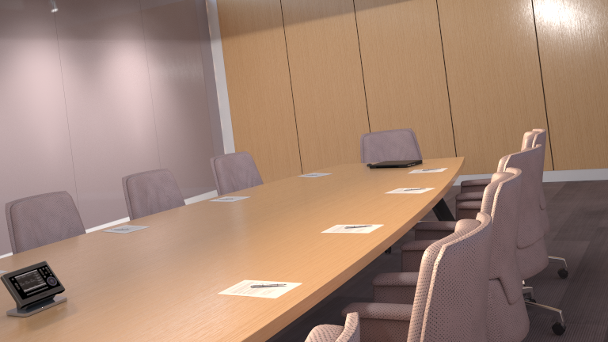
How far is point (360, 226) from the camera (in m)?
3.10
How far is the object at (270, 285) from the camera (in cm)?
231.7
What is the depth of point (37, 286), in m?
2.37
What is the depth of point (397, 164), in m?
5.23
